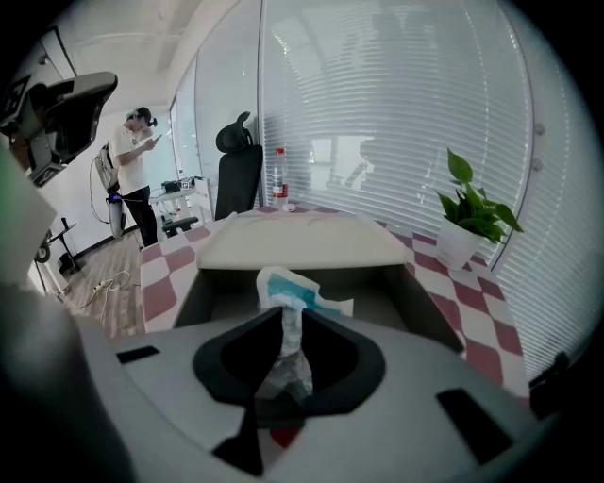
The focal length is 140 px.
Input: What's the camera depth reading for the point at (239,164)?
Output: 632 mm
Input: Which is nearer to the camera, would you say: the point at (237,122) or the point at (402,175)?
Output: the point at (402,175)
Input: Tell me which of the point at (402,145) and the point at (414,283) is more distant from the lens.
Output: the point at (402,145)
Input: Say the depth of the point at (201,308).
Output: 129 mm
Input: Can you tell how far the point at (403,277) is from the camera?
Output: 146 mm
Input: need distance the point at (402,175) to the point at (402,145)
Output: 96 mm
